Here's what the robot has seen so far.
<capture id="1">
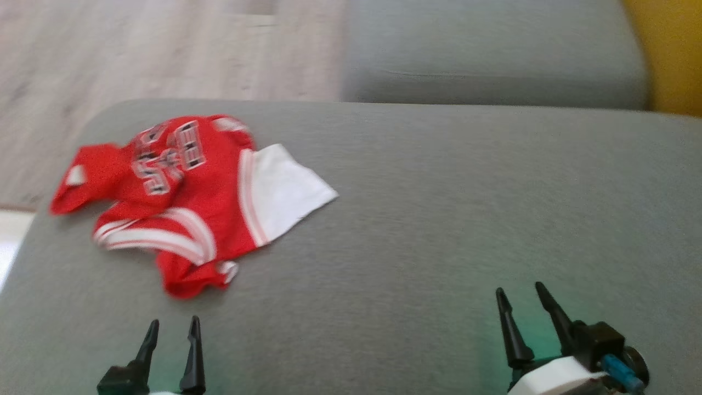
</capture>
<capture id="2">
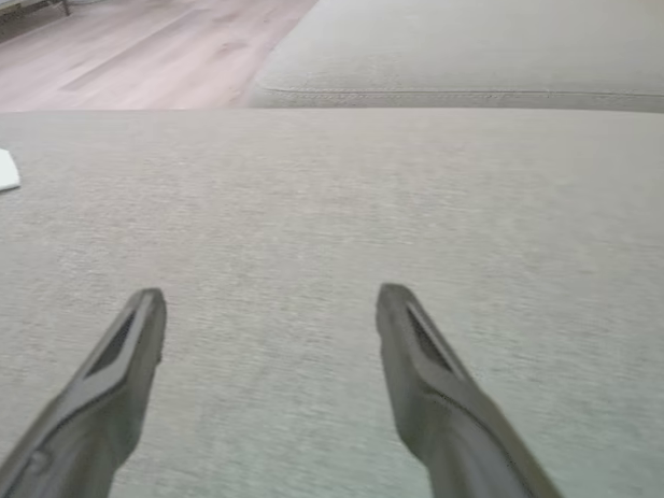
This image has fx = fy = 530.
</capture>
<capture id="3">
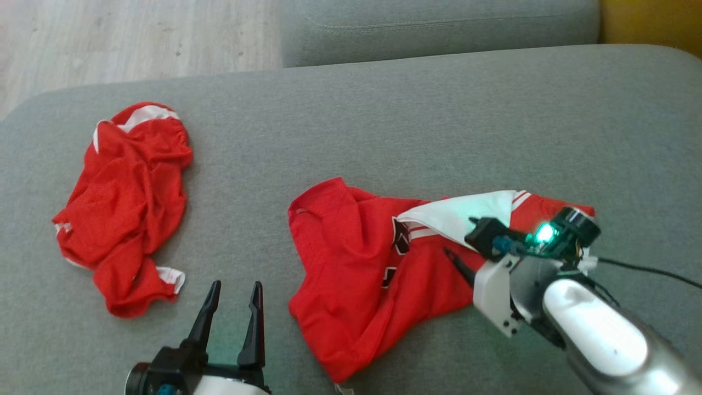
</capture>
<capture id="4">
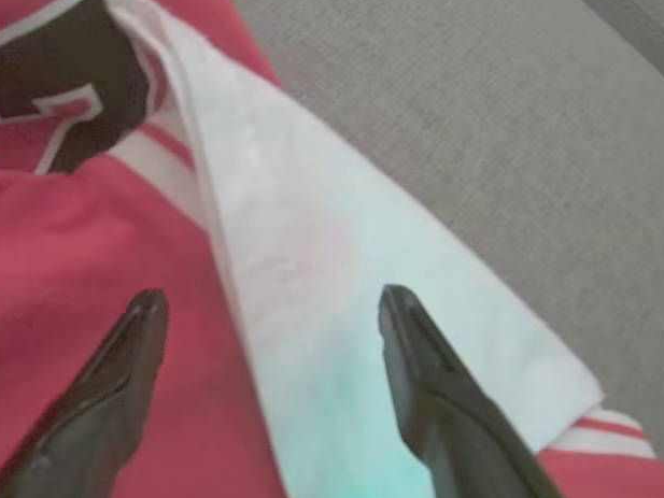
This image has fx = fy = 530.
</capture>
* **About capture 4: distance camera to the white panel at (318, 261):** 0.112 m
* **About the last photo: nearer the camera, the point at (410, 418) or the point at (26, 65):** the point at (410, 418)
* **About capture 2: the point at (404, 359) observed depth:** 0.090 m
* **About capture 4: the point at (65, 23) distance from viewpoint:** 0.106 m
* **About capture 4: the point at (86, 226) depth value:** 0.111 m
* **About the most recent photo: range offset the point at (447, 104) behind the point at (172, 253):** 0.090 m
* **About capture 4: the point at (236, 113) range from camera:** 0.110 m
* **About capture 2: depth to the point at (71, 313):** 0.213 m
